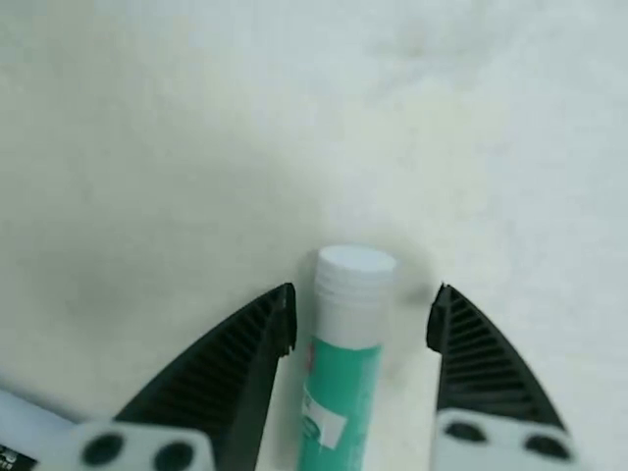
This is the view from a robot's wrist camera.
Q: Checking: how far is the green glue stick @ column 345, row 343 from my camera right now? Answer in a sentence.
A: From the lens, the green glue stick @ column 345, row 343 is about 12.4 cm away.
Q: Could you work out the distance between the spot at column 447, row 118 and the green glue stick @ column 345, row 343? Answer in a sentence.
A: The distance separating the spot at column 447, row 118 and the green glue stick @ column 345, row 343 is roughly 7.3 cm.
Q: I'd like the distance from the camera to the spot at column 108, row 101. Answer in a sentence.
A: The spot at column 108, row 101 lies at roughly 12.7 cm from the camera.
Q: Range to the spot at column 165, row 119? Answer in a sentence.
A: Measured from the camera, the spot at column 165, row 119 is 12.9 cm away.
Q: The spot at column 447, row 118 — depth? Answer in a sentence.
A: The z-distance from the camera to the spot at column 447, row 118 is 13.3 cm.
